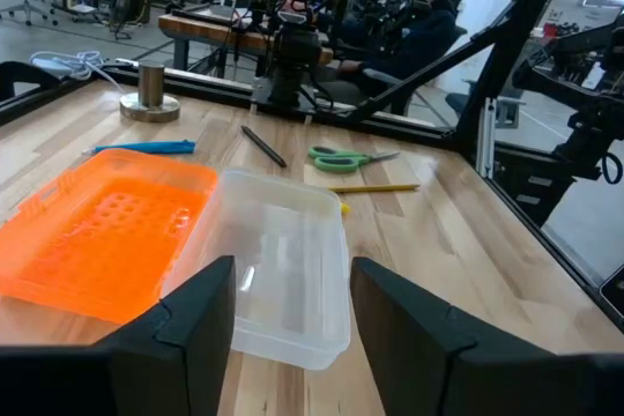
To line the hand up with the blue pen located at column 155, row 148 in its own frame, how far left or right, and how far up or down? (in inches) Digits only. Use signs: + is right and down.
(-6.2, 1.4)
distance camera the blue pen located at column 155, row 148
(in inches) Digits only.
19.6
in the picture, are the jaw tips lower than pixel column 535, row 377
no
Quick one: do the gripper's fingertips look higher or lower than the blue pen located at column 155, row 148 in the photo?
lower
